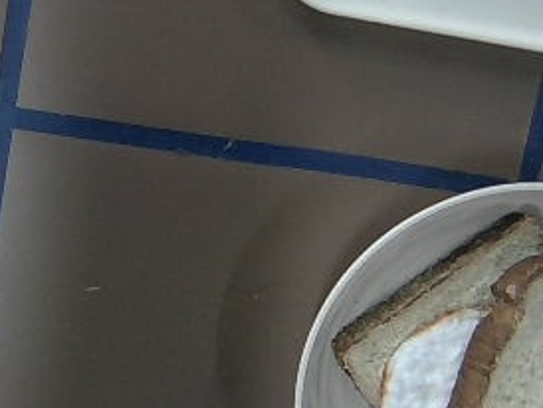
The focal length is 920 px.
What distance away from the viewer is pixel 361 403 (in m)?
0.427

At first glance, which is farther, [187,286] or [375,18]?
[187,286]

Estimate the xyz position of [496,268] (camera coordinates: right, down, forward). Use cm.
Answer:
(9.5, 2.7, 40.7)

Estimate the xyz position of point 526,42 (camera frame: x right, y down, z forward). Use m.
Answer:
(0.106, -0.068, 0.395)

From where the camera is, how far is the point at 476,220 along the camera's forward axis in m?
0.410

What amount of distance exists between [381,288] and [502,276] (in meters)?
0.050

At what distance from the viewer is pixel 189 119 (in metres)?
0.388

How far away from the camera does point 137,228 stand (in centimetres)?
39.8

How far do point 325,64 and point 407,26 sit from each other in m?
0.036

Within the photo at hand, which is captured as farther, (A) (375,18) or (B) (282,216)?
(B) (282,216)

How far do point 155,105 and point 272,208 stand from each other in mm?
69

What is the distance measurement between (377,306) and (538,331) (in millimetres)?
65

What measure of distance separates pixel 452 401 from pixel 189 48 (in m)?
0.183

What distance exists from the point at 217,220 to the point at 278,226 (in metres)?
0.027

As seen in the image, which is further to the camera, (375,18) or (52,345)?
(52,345)

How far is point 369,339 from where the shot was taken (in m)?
0.404

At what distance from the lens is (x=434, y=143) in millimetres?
408

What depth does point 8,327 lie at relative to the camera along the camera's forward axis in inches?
15.77

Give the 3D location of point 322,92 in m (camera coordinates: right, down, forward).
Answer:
(0.021, -0.048, 0.394)

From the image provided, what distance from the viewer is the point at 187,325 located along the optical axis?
413 millimetres

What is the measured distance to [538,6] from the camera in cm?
39.6
